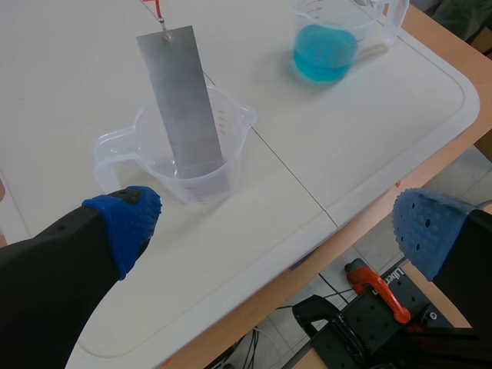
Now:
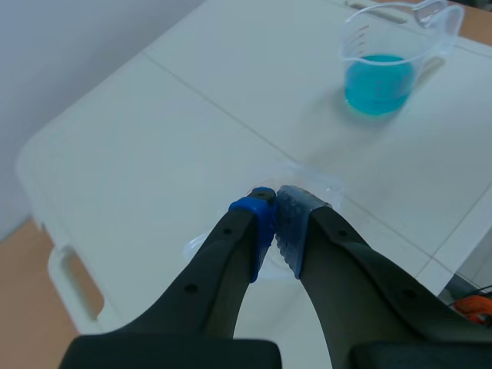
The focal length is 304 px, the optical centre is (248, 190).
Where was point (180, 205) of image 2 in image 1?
[106, 121]
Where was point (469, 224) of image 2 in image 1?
[363, 190]
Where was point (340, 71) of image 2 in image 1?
[296, 33]
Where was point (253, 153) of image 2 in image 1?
hidden
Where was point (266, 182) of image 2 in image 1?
hidden
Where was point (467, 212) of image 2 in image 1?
[364, 179]
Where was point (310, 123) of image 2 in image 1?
[253, 73]
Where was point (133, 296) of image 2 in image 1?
[35, 196]
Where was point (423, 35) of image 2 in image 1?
[371, 14]
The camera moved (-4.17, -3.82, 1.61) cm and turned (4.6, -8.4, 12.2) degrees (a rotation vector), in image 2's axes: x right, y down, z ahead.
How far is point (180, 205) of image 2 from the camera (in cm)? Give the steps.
Same point in image 1: (106, 121)
Lens distortion: small
With the camera's turn undone = (106, 121) rotated by (-4.6, 8.4, -12.2) degrees = (150, 174)
Shift in y = 174 - 205 = -31 px
Pixels from centre = 174 - 190 = -16 px
Depth = (focal length * move down - pixels from centre * move ahead) / shift = (304 * (-3.82) - (-16) * 1.61) / (-31) = (-1161.28 - (-25.76)) / (-31) = -1135.52 / (-31) = 36.6 cm
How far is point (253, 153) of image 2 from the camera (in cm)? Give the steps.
Same point in image 1: hidden, so can't triangulate
Depth ≈ 37.0 cm
